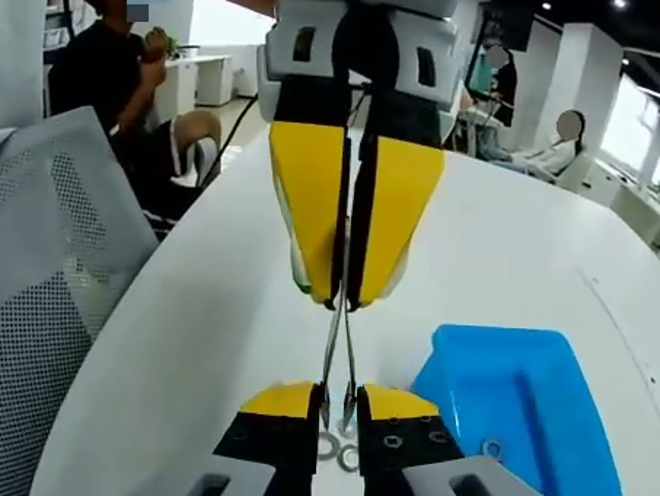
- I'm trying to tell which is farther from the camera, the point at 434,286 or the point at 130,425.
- The point at 434,286.
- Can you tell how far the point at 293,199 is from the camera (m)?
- 0.077 meters.
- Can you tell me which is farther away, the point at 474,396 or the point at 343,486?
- The point at 474,396.
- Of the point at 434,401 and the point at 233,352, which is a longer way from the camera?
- The point at 233,352.
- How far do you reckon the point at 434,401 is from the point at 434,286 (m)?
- 0.149 meters.
